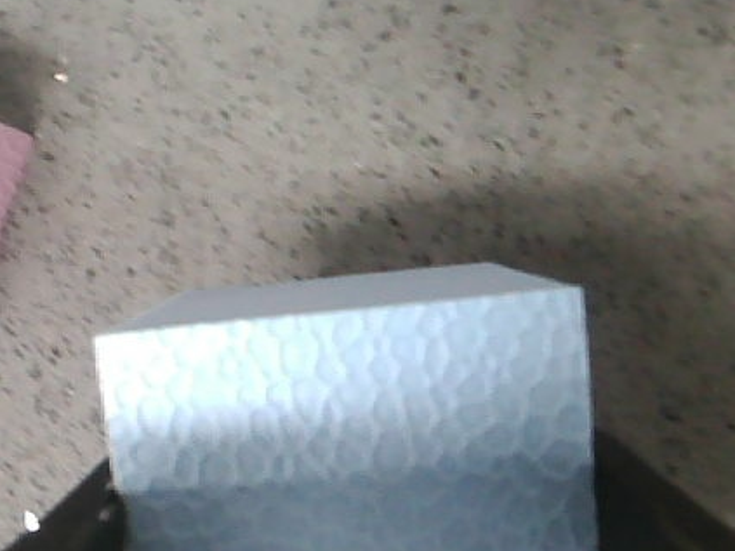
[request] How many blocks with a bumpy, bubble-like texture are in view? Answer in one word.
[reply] One
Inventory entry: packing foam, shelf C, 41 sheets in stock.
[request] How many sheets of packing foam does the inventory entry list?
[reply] 41 sheets
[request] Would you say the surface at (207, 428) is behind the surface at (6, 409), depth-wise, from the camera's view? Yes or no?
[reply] no
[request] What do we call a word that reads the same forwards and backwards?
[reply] A word that reads the same both ways is called a palindrome.
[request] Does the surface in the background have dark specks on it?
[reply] Yes, the surface is dotted with dark specks.
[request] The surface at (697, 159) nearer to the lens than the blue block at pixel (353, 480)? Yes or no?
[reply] no
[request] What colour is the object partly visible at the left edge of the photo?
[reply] The object at the left edge is pink.
